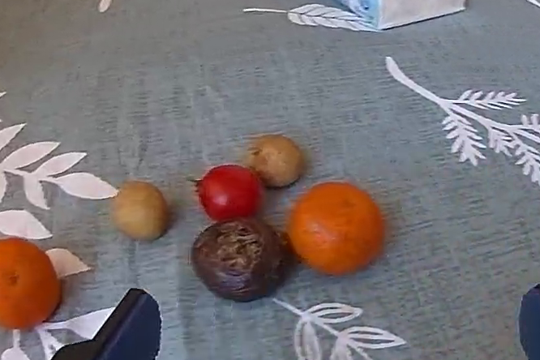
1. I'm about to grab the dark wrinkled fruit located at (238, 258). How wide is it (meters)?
Around 0.037 m across.
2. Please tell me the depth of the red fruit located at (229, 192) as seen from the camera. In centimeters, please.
About 21.6 cm from the camera.
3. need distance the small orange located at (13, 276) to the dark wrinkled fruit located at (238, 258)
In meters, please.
Around 0.093 m.
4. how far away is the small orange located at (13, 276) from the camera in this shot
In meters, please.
Close to 0.162 m.
